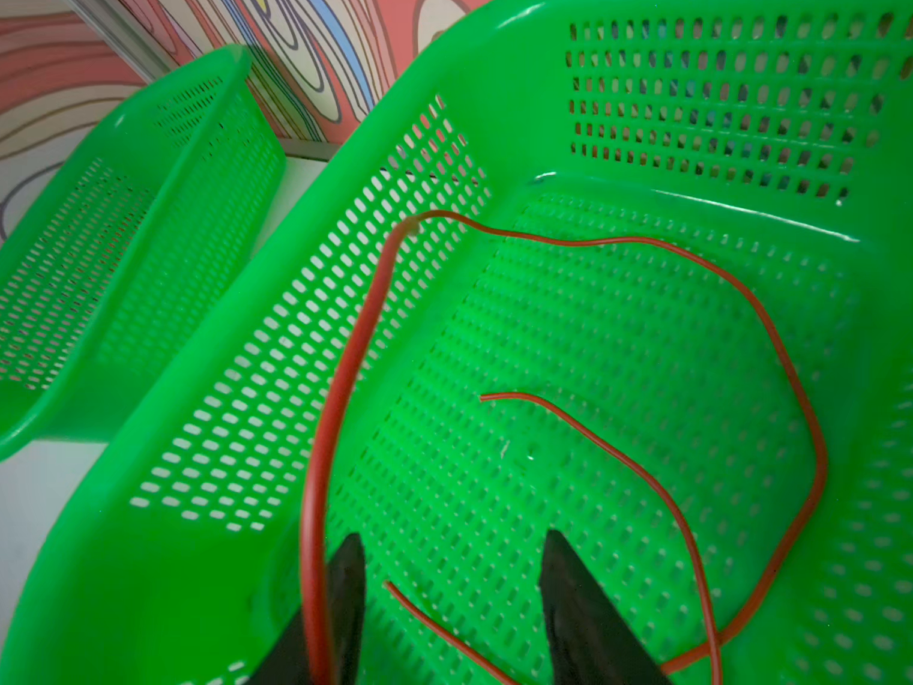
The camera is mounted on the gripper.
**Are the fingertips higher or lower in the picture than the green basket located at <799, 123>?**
lower

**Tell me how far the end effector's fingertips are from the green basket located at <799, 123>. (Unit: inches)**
8.3 in

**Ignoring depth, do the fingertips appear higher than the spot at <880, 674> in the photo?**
yes

